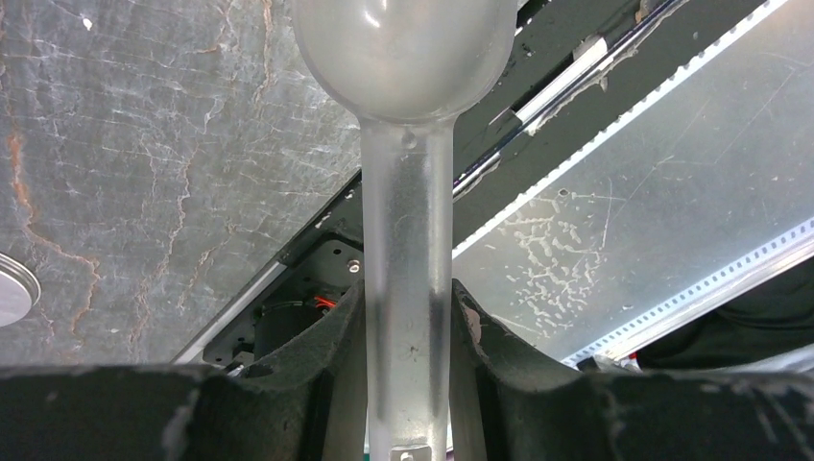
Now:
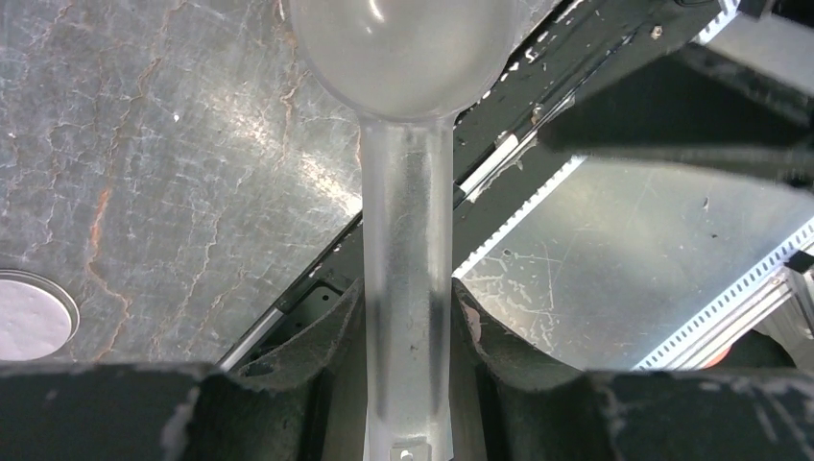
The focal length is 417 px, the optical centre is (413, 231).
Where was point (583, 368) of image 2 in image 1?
[620, 299]
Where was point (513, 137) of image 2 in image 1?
[601, 43]
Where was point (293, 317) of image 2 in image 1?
[299, 272]
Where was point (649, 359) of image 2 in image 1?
[692, 289]
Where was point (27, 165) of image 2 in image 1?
out of view
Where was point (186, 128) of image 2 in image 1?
[108, 40]
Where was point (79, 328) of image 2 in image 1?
[42, 293]
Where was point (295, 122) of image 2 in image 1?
[279, 27]
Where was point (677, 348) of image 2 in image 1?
[726, 277]
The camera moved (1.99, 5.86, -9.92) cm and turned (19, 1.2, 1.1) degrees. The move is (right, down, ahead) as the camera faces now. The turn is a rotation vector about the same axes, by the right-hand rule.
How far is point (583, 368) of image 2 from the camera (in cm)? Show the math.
Same point in image 1: (620, 299)
Lens distortion: small
With the camera's turn undone = (620, 299) rotated by (-19, -1.2, -1.1) degrees = (636, 449)
Shift in y = 449 - 368 = 81 px
Pixels from centre = 449 - 231 = 218 px
Depth = (focal length × move down - pixels from centre × move ahead) / shift = (417 × 5.86 - 218 × (-9.92)) / 81 = (2443.62 - (-2162.56)) / 81 = 4606.18 / 81 = 56.9 cm
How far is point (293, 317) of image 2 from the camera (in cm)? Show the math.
Same point in image 1: (299, 272)
Lens distortion: small
With the camera's turn undone = (299, 272) rotated by (-19, -1.2, -1.1) degrees = (280, 425)
Shift in y = 425 - 317 = 108 px
Pixels from centre = 425 - 231 = 194 px
Depth = (focal length × move down - pixels from centre × move ahead) / shift = (417 × 5.86 - 194 × (-9.92)) / 108 = (2443.62 - (-1924.48)) / 108 = 4368.1 / 108 = 40.4 cm
